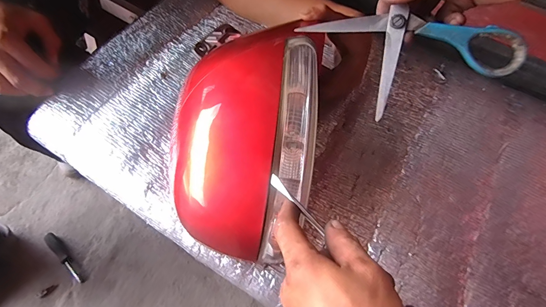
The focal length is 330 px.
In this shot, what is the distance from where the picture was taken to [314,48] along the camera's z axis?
36.9 cm

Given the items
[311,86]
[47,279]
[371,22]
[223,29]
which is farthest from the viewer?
[47,279]

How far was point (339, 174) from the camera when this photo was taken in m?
0.420

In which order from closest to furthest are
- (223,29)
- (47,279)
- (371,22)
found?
(371,22), (223,29), (47,279)

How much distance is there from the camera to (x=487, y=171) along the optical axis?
426 millimetres

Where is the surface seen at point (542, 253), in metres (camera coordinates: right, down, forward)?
(0.300, 0.110, 0.387)

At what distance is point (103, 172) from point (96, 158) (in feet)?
0.069

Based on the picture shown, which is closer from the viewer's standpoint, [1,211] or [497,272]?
[497,272]

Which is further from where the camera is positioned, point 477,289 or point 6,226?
point 6,226

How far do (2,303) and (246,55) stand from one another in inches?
30.58

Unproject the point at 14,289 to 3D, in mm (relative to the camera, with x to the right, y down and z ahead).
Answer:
(-569, 298, 707)

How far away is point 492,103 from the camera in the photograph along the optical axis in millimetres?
476

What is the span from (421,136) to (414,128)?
0.016 m

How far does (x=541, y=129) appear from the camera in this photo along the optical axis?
46.0cm

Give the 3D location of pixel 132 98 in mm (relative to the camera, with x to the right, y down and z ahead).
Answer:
(-197, -77, 445)

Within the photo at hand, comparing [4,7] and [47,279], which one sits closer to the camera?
[4,7]

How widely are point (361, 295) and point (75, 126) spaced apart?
1.308 ft

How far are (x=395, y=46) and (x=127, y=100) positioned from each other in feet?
1.134

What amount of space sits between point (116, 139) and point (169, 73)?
12.6 centimetres

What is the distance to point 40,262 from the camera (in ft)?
2.430

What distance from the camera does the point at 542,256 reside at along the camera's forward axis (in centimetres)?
38.5

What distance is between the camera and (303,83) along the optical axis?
34.9 cm

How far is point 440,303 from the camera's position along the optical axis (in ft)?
1.144
